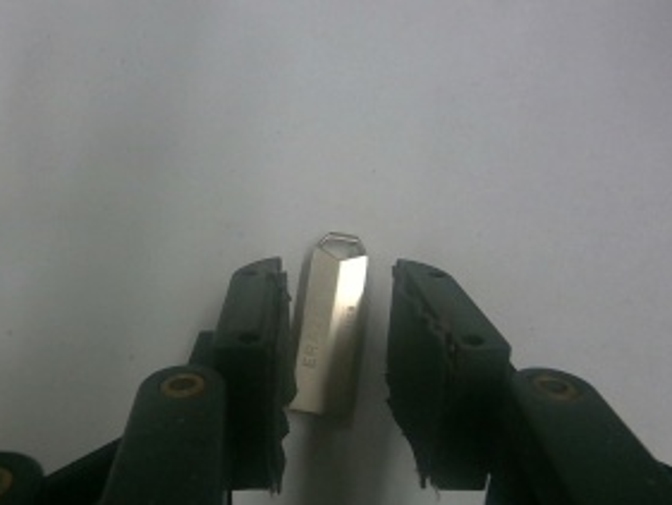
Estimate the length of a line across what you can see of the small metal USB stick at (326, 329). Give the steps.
Actual size ≈ 3.9 cm
Edge pixels: (318, 412), (337, 233)
Size in pixels = sqrt((337 - 318)^2 + (412 - 233)^2) = 180 px
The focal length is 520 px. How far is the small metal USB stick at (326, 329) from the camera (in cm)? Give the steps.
Distance = focal length * actual size / size in pixels = 520 * 3.9 / 180 = 11.3 cm
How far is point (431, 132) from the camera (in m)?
0.122
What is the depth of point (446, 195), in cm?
11.8
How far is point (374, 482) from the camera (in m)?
0.104
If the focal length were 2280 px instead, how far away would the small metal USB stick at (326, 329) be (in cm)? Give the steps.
Distance = focal length * actual size / size in pixels = 2280 * 3.9 / 180 = 49.4 cm
